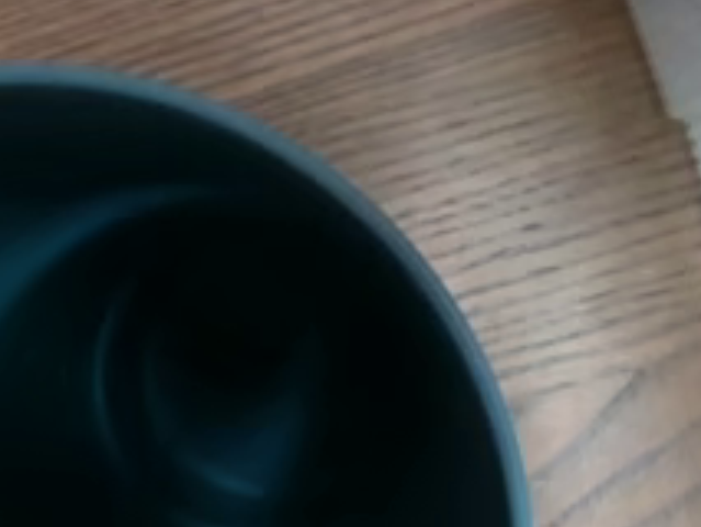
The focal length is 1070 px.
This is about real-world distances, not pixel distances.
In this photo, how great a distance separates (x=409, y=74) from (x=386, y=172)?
24mm

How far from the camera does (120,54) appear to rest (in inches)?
10.39

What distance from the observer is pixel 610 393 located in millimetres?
256

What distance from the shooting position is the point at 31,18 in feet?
0.870

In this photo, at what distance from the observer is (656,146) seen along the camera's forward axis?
0.255m

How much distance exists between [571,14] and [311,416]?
4.37 inches

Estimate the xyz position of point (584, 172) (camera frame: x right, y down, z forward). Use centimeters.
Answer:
(5.5, -2.1, 25.6)

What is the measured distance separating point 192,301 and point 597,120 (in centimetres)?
10.3

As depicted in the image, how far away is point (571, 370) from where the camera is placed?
0.257 m

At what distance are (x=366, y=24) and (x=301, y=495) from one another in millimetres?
111

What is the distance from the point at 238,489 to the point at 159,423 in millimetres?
23

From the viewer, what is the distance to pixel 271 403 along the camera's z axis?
9.63 inches

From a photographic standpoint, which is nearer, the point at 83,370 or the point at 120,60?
the point at 83,370

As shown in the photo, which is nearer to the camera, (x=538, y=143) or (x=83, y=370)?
(x=83, y=370)

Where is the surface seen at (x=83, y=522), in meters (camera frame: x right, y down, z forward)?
(-0.052, 0.050, 0.205)

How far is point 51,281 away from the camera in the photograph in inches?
7.64

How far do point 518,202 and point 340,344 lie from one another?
55 millimetres

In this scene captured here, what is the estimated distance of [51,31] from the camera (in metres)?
0.265

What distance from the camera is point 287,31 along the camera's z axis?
0.856 feet

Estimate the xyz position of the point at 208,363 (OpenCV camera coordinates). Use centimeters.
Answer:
(-3.2, 2.3, 24.4)
